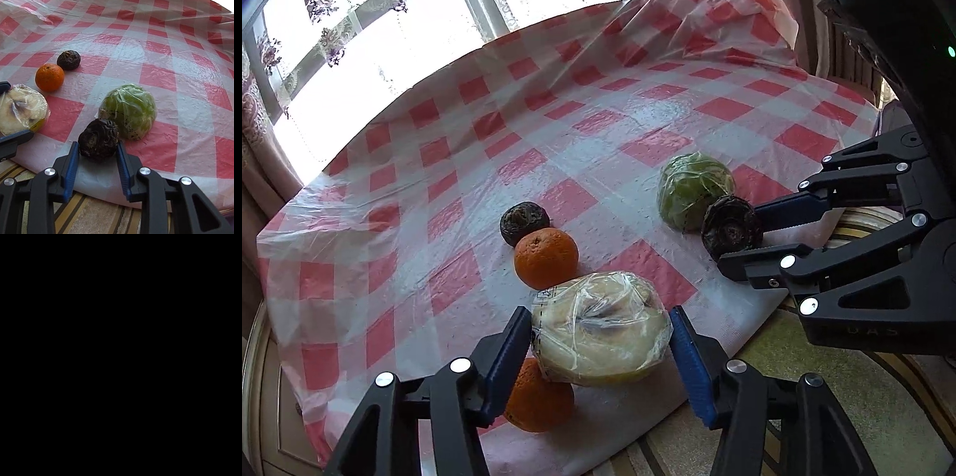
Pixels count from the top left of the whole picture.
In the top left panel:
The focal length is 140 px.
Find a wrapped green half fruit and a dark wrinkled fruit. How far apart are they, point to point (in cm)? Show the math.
Wrapped green half fruit: pixel (128, 114), depth ~ 12.2 cm
Dark wrinkled fruit: pixel (98, 140), depth ~ 11.1 cm
Gap across the image ~ 3.3 cm
Depth gap = 12.2 - 11.1 = 1.1 cm
Straight-line distance = sqrt(gap across the image**2 + depth gap**2) = sqrt(3.3**2 + 1.1**2) = 3.5 cm
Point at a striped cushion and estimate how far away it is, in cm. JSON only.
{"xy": [98, 222], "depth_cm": 8.3}
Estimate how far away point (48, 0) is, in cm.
39.7
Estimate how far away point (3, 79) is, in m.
0.222
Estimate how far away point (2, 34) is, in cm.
29.8
